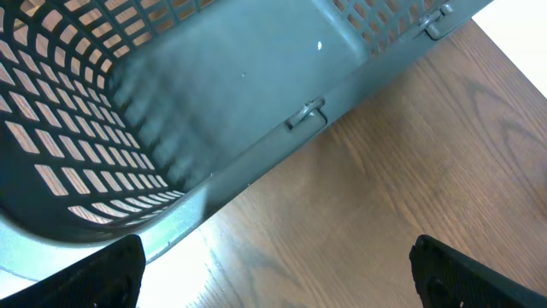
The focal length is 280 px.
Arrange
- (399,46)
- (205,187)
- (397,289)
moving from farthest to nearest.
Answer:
(397,289) > (399,46) > (205,187)

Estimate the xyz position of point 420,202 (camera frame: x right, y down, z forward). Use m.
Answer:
(0.230, 0.076, 0.439)

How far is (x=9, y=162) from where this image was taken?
15.5 centimetres

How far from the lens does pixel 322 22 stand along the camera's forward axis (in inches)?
18.70

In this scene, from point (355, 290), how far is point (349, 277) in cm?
2.0

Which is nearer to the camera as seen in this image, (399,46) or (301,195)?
(399,46)

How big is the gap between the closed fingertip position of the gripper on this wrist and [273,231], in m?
0.324

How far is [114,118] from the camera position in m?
0.393

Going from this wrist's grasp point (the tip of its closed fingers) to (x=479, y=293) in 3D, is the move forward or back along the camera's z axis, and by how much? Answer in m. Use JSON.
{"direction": "back", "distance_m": 0.031}

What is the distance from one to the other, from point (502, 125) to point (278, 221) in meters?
0.425

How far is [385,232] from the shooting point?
0.425m

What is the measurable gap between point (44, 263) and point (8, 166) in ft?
0.237

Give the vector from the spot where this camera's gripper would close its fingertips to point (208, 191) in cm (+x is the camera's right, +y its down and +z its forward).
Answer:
(-3.4, -1.5, 4.8)

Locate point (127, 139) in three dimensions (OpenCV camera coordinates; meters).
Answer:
(-0.209, -0.022, 0.389)

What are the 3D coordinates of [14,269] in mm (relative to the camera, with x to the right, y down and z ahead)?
(-111, 49, 116)

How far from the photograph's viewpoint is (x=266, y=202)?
41.6 cm

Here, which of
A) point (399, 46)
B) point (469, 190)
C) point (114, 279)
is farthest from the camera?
point (469, 190)

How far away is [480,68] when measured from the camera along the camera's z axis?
1.624ft

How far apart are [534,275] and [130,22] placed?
72.3 cm

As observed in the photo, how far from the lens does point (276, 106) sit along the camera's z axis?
442 mm

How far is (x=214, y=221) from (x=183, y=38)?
294 millimetres

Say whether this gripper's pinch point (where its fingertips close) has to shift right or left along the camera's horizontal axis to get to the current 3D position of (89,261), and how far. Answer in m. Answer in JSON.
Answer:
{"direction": "left", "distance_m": 0.049}

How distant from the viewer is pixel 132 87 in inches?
16.85

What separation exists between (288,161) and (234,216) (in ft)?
0.378

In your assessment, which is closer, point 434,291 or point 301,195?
point 434,291

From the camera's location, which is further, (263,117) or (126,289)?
(263,117)

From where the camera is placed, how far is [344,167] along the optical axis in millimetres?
437
